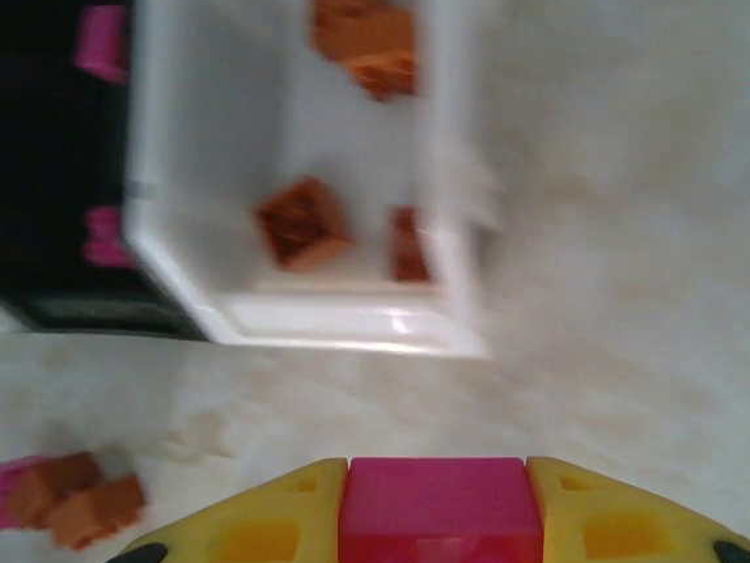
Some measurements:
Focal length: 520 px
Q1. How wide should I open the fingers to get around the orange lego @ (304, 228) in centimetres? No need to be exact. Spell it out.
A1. four centimetres

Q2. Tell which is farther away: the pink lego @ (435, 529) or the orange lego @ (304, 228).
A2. the orange lego

